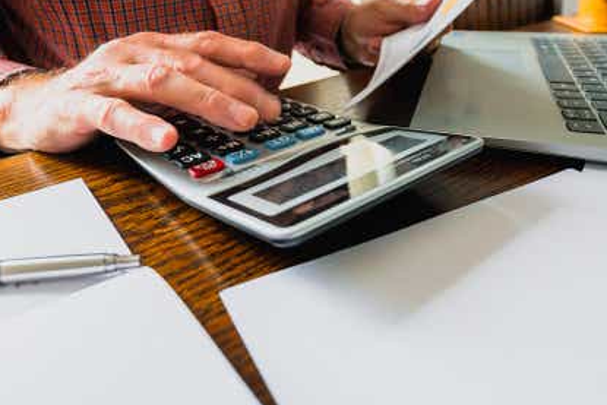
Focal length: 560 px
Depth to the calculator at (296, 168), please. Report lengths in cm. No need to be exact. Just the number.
26
